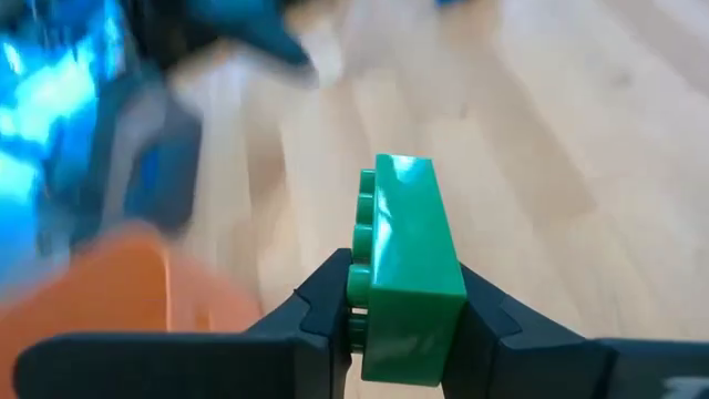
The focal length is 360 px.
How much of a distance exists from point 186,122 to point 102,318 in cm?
26.9

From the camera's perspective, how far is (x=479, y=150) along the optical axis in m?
0.31

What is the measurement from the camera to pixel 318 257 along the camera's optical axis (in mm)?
328

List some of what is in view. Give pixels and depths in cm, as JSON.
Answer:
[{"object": "green block", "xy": [409, 226], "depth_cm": 8.8}]

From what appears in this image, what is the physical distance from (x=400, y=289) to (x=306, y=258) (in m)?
0.27

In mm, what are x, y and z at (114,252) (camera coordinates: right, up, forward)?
(-167, -34, 243)

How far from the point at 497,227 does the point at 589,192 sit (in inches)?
2.71

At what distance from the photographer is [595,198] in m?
0.26

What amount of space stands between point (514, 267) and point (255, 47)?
0.23m

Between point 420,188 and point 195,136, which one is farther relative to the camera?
point 195,136

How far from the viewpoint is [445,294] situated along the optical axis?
7.0 cm

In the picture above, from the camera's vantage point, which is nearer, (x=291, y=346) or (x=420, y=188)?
(x=291, y=346)

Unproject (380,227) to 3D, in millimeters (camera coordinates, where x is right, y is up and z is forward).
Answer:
(6, -6, 87)

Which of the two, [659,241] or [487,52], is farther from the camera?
[487,52]

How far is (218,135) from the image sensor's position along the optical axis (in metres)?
0.47

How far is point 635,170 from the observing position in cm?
25.2

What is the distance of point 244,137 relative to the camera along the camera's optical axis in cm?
44.3

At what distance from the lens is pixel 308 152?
38.7 centimetres
